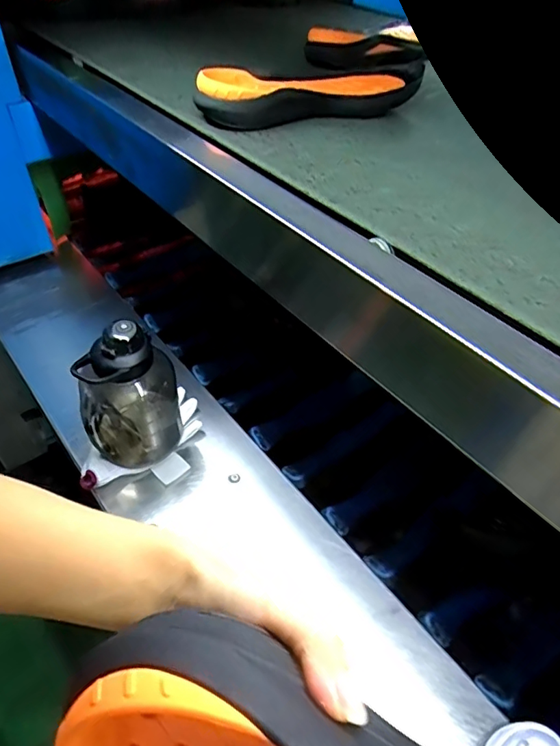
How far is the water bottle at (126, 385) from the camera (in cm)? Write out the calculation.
Opposite edges: (128, 319), (128, 469)
Actual size ~ 20.8 cm
Size in pixels = 469 - 319 = 150 px
Focal length ~ 500 px
Distance from the camera = focal length * actual size / size in pixels = 500 * 20.8 / 150 = 69.3 cm
